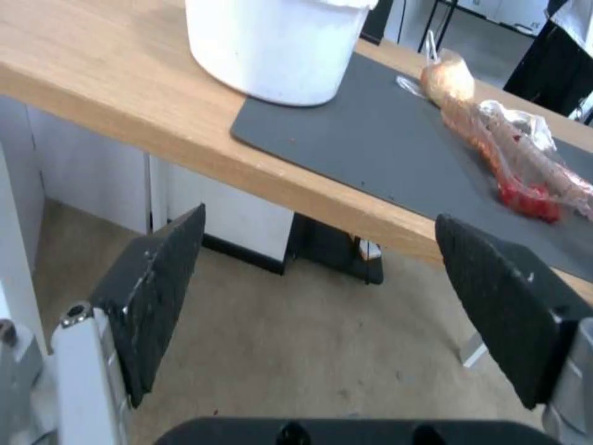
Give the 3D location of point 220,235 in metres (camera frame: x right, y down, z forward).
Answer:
(-0.292, 0.038, 1.154)

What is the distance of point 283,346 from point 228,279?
0.277 m

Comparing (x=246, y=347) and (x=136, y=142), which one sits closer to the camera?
(x=136, y=142)

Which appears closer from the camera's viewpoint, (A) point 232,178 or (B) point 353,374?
(A) point 232,178

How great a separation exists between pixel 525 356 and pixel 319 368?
0.940m

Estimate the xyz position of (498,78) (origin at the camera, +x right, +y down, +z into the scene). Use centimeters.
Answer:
(175.7, -94.1, 260.5)

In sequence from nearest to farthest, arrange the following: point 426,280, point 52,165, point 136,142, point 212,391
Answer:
point 136,142
point 212,391
point 52,165
point 426,280

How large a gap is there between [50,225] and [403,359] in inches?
50.93

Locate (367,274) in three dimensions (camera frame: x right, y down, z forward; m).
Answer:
(0.296, 0.162, 1.263)

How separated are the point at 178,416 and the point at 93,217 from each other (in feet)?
2.212

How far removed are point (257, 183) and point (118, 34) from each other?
217 mm

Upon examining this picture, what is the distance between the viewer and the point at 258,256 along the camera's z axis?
3.798 feet

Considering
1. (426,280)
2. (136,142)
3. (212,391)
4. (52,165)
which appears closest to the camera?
(136,142)

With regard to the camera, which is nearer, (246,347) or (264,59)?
(264,59)

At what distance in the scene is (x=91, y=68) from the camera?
0.862 ft

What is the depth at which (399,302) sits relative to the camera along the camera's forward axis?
4.140 feet

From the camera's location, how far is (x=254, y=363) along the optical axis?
91.5 cm

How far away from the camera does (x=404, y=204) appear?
0.870 ft

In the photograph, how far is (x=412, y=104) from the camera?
0.454 m

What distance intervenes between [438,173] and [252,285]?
0.865 m

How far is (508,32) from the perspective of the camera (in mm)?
2429

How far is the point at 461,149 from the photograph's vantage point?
0.392 m

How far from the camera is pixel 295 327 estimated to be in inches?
40.82
